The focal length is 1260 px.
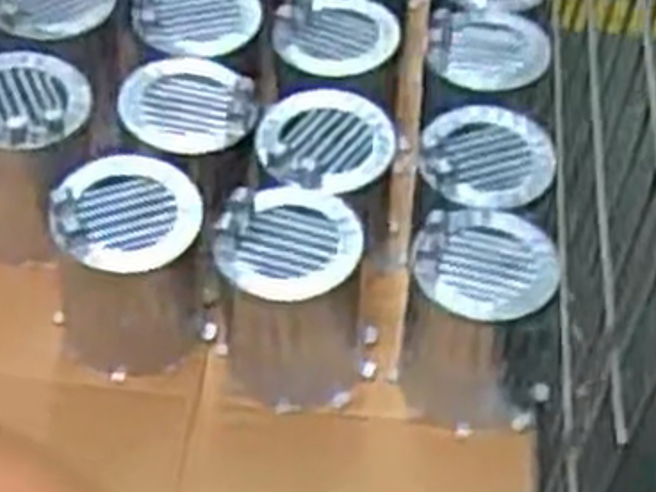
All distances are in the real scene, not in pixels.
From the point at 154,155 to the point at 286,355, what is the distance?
0.152 m

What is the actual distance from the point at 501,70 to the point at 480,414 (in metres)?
0.232

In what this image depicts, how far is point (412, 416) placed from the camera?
0.791m

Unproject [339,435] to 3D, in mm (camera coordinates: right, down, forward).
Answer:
(8, 119, 786)

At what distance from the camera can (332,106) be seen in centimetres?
84.0

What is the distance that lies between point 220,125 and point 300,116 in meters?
0.052

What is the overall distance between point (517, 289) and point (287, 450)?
0.184 m

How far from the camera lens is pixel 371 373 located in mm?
811

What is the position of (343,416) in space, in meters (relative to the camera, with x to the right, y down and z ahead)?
(0.010, 0.107, 0.791)

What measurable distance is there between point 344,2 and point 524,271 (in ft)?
0.901

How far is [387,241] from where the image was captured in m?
0.873

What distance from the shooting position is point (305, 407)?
0.798 meters

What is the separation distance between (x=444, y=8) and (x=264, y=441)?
327 mm

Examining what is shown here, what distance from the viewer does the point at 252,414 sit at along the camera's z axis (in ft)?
2.620

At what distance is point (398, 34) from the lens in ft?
2.900

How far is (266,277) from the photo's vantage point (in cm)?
73.0

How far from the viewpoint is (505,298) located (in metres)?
0.712

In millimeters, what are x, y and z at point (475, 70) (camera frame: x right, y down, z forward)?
(99, -118, 846)
